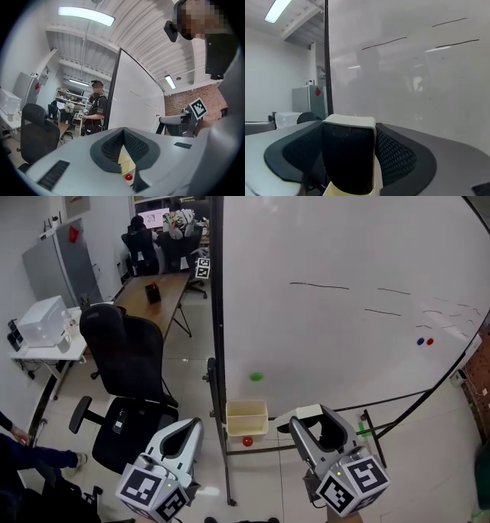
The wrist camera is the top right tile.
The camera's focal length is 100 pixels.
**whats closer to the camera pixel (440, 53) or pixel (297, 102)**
pixel (440, 53)

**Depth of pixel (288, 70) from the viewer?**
2.095 meters

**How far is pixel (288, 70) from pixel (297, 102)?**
0.874 meters

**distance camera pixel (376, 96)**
0.278 meters

